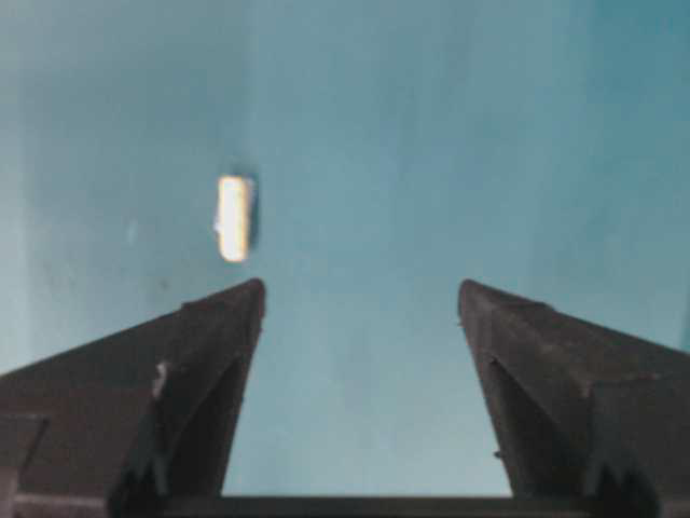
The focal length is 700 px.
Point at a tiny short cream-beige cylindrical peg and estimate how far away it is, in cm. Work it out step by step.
Position in the image: (234, 218)
Edge pixels: (231, 261), (235, 176)
Size in pixels = √((235 - 231)² + (261 - 176)²) = 85 px
Actual size ≈ 2.7 cm
Distance from the camera = focal length × actual size / size in pixels = 700 × 2.7 / 85 = 22.2 cm
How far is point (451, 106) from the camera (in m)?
0.224
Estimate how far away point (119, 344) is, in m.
0.100
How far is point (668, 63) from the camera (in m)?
0.226
